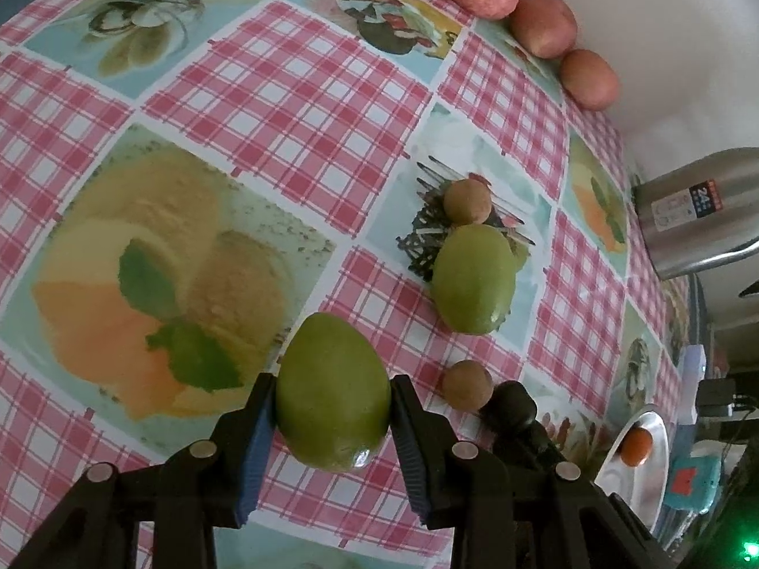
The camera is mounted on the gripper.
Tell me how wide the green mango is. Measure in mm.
34
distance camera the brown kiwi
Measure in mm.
164
